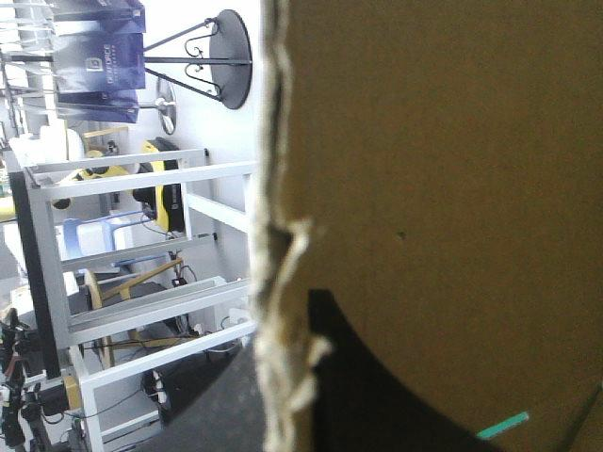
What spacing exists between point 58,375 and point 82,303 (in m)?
1.566

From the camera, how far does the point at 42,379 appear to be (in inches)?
78.38

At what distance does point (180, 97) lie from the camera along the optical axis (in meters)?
2.967

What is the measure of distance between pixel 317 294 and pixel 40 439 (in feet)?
7.588

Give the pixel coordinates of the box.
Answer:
(443, 169)

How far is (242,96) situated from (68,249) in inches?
87.28

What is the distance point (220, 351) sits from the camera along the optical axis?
2431 millimetres

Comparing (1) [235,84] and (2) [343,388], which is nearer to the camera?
(2) [343,388]

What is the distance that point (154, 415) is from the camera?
261.4cm

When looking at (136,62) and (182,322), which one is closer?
(136,62)

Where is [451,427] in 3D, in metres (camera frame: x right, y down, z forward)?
(0.021, 0.030, 0.063)

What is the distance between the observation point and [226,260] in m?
2.847

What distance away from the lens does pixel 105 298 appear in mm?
3386

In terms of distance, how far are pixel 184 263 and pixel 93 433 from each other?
1.627 m

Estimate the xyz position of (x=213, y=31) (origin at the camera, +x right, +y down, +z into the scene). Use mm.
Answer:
(-402, -818, 2237)

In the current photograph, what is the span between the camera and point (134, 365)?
6.496 feet

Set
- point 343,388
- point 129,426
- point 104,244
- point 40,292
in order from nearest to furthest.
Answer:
point 343,388
point 40,292
point 129,426
point 104,244

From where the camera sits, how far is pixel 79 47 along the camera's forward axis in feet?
6.589
